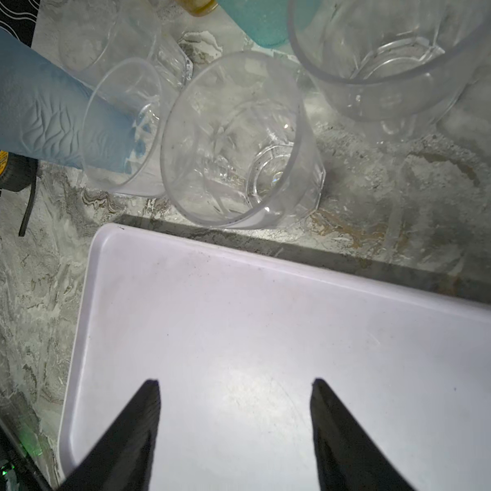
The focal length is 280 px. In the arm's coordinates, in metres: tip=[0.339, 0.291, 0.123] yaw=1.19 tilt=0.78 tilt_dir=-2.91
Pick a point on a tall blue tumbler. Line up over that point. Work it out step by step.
Tall blue tumbler: at (14, 104)
Where the gripper would land: (315, 341)
Offset right in the picture ~ -0.183 m
Offset up in the picture ~ 0.155 m
Picture right, in the arm's axes = (cos(yaw), sin(yaw)) = (cos(1.19), sin(1.19)) = (0.372, 0.928)
Picture up, in the arm's axes = (-sin(yaw), cos(yaw)) = (-0.928, 0.372)
Move = offset right * picture right + offset up * picture up = -0.183 * (0.372, 0.928) + 0.155 * (-0.928, 0.372) = (-0.212, -0.112) m
Goal = tip + move = (0.339, 0.291) + (-0.212, -0.112) = (0.127, 0.179) m
Length of the move = sqrt((-0.212)**2 + (-0.112)**2) = 0.240 m
Lined up to begin with (within 0.02 m)? 0.240 >= 0.02, so no
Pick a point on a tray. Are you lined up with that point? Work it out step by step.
Tray: at (475, 396)
Where the gripper would land: (315, 341)
Offset right in the picture ~ 0.084 m
Offset up in the picture ~ -0.018 m
Picture right, in the arm's axes = (cos(yaw), sin(yaw)) = (cos(1.19), sin(1.19)) = (0.372, 0.928)
Picture up, in the arm's axes = (-sin(yaw), cos(yaw)) = (-0.928, 0.372)
Move = offset right * picture right + offset up * picture up = 0.084 * (0.372, 0.928) + (-0.018) * (-0.928, 0.372) = (0.048, 0.071) m
Goal = tip + move = (0.339, 0.291) + (0.048, 0.071) = (0.387, 0.362) m
Length of the move = sqrt(0.048**2 + 0.071**2) = 0.086 m
Lined up (within 0.02 m)? 0.086 >= 0.02, so no
